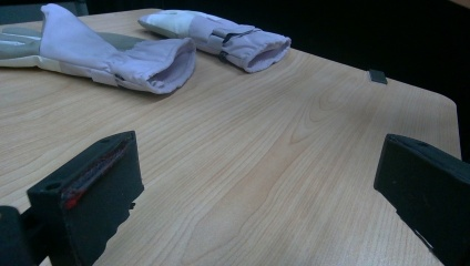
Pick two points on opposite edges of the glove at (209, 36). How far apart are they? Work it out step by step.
Physical span ~ 23.6 cm
Edges: (144, 15), (281, 59)
Span in the image = sqrt((281 - 144)**2 + (59 - 15)**2) = 144 px
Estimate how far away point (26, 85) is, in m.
0.239
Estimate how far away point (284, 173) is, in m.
0.180
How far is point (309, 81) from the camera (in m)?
0.318
